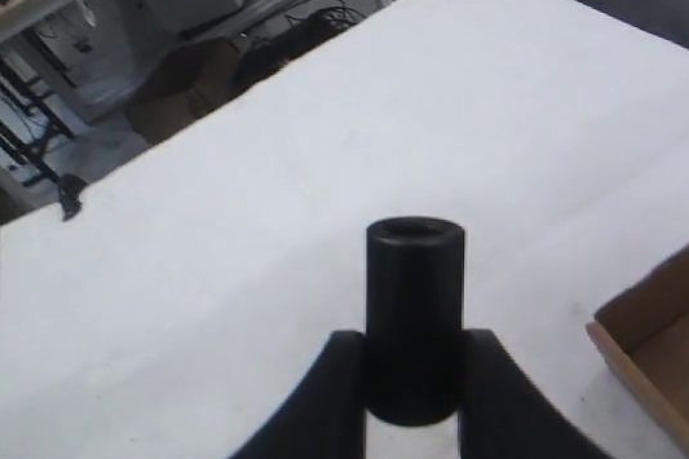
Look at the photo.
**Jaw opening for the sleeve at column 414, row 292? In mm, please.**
17 mm

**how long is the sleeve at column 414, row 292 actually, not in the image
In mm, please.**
36 mm

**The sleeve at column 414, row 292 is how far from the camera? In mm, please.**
104 mm

